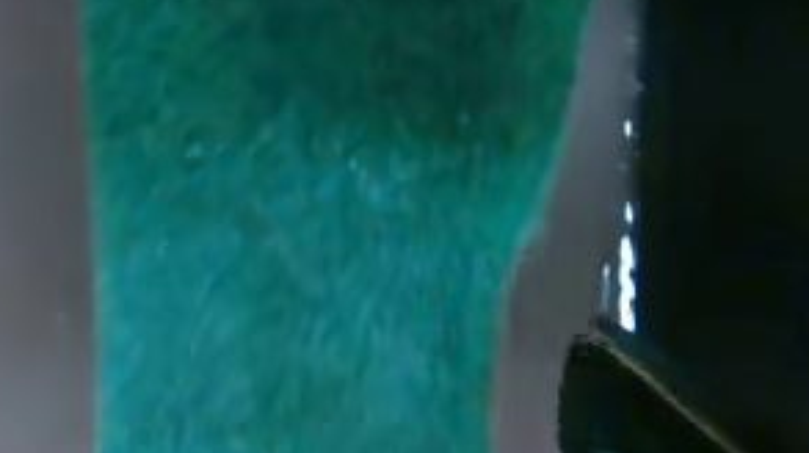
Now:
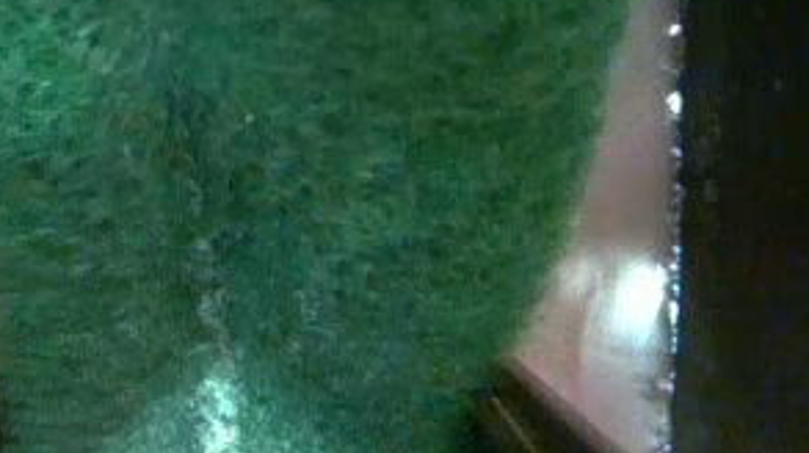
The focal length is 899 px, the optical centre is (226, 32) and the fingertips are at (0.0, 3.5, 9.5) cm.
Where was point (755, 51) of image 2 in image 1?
[690, 23]
